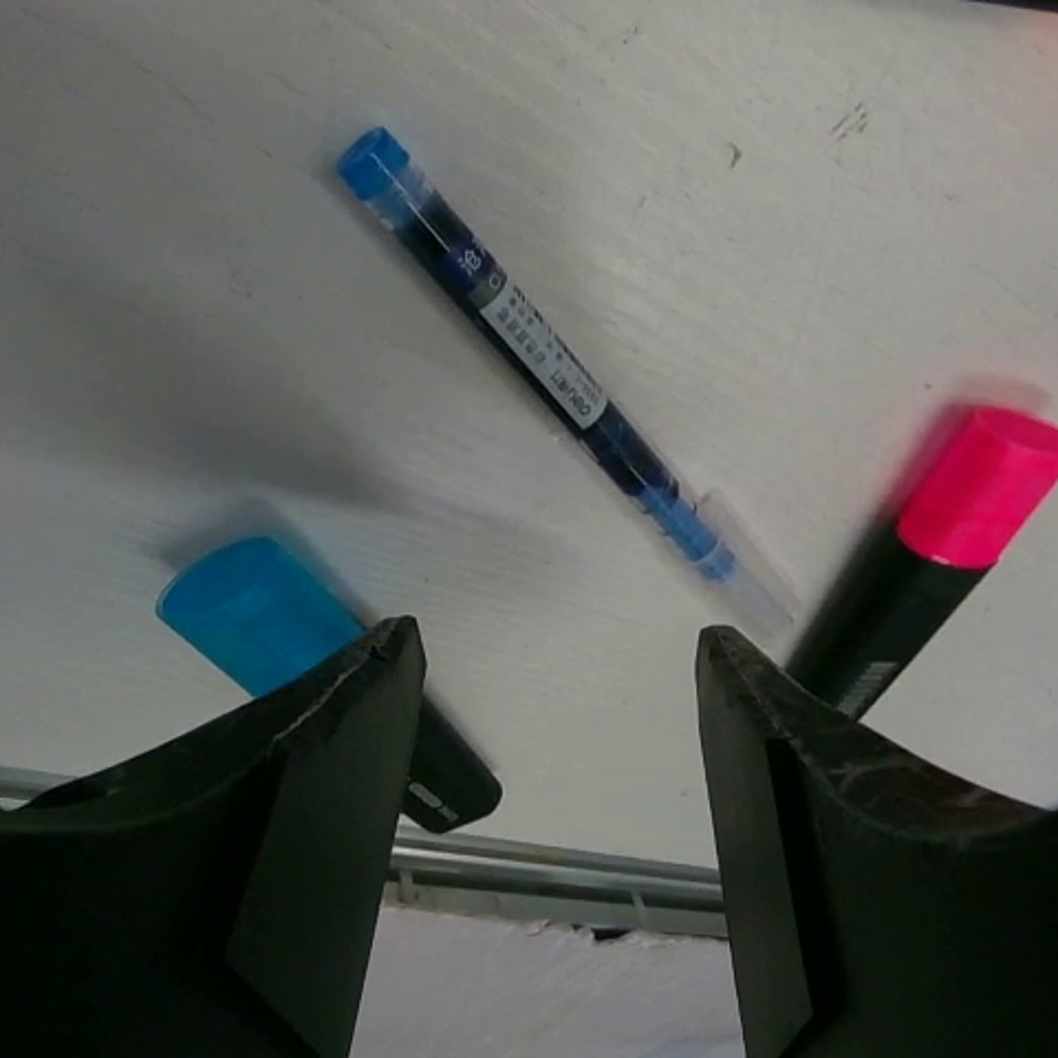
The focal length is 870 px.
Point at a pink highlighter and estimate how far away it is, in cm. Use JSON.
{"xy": [1006, 457], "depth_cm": 17.3}
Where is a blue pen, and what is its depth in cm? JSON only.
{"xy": [378, 170], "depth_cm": 12.0}
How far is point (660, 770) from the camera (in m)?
0.251
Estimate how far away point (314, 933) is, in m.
0.094
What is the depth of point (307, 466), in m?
0.157
